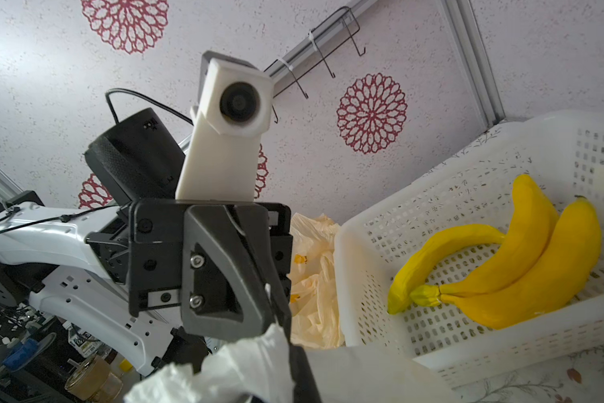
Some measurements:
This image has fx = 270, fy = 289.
side-to-side offset of the white basket at (488, 349) from fingertips
[a] left: 0.16 m [b] right: 0.16 m
[b]
If I'm looking through this camera, how far away is the white basket at (488, 349)?
[a] 0.22 m [b] 0.38 m
[a]
